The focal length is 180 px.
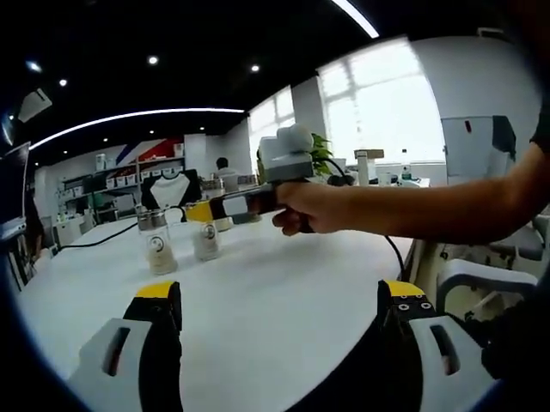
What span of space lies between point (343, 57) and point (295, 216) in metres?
3.028

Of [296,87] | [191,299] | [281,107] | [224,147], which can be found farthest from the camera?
[224,147]

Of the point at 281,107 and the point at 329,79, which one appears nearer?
the point at 329,79

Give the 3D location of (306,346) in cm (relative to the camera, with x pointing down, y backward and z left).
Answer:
(9.4, -9.3, -1.7)

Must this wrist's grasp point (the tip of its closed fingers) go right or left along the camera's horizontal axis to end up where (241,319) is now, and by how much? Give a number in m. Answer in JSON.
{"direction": "left", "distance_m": 0.030}

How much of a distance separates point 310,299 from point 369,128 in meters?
2.508

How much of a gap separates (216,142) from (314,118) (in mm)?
3623

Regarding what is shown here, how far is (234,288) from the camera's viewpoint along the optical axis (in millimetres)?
173

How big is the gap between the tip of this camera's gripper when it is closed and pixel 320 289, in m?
0.063

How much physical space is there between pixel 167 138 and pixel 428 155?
5.860 m

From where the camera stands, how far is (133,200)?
3243 mm

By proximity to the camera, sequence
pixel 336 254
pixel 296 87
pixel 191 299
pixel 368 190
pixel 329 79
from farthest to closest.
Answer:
pixel 296 87
pixel 329 79
pixel 336 254
pixel 368 190
pixel 191 299

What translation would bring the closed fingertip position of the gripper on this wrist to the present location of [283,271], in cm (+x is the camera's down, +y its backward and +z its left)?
(2.8, -7.9, -0.5)

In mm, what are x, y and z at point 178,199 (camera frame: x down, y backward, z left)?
(-39, -1090, 696)

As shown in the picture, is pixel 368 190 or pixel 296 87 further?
pixel 296 87

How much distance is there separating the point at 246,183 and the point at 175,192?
912 mm

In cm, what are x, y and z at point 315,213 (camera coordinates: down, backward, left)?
(1.0, -21.7, -4.3)

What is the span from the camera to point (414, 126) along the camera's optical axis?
1582 mm

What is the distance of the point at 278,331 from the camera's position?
0.110 m

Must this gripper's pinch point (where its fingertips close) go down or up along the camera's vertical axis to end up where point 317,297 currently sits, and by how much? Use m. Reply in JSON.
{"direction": "down", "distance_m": 0.034}

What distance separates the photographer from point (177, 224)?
513 millimetres

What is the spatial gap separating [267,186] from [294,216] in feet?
0.192

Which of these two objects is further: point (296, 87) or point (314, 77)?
point (296, 87)

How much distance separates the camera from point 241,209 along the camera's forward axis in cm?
20.8

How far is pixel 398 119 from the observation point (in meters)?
1.725

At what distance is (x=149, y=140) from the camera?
3.900 meters

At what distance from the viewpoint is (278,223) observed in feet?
0.815
